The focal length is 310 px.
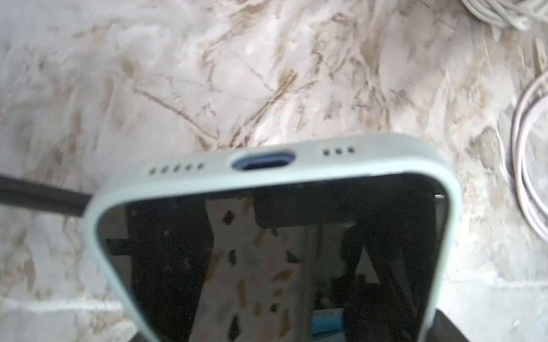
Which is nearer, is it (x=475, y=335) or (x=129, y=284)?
(x=129, y=284)

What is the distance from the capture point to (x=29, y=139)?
232 millimetres

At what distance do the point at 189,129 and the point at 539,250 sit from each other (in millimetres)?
308

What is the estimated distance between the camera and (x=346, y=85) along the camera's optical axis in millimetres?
252

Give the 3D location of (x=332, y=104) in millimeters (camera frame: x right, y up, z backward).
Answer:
(48, 51, -250)

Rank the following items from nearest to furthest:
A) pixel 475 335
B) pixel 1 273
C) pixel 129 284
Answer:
pixel 129 284, pixel 1 273, pixel 475 335

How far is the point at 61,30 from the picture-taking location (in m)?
0.237

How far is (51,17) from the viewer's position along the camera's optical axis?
23.7 cm

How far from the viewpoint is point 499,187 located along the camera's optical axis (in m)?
0.256

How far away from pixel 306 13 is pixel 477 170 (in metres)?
0.192

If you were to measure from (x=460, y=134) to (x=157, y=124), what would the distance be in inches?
9.76

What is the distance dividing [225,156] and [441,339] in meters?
0.068

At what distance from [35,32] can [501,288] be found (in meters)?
0.408

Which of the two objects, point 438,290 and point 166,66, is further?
point 166,66

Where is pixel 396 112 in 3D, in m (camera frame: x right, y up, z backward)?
(0.104, 0.046, -0.254)

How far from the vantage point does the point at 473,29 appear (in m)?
0.264

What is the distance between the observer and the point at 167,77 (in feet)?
0.792

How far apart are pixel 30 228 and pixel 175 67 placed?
14.3cm

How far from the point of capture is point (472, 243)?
25.2cm

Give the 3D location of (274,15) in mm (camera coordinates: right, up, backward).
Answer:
(0, 120, -250)

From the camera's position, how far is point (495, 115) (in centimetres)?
26.0

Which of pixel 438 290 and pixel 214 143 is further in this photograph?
pixel 214 143

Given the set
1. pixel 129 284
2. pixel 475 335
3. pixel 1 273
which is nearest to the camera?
pixel 129 284
